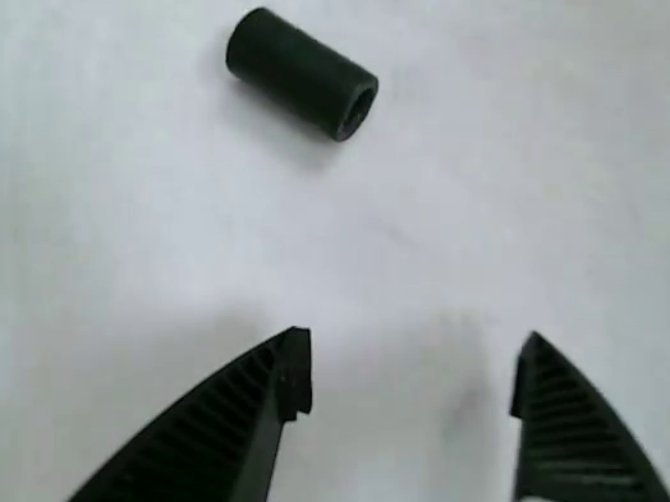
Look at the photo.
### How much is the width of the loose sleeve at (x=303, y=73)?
0.015m.

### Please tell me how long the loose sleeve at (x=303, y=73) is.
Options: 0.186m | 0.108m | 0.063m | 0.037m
0.037m

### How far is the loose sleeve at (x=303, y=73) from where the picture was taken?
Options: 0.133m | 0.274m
0.133m

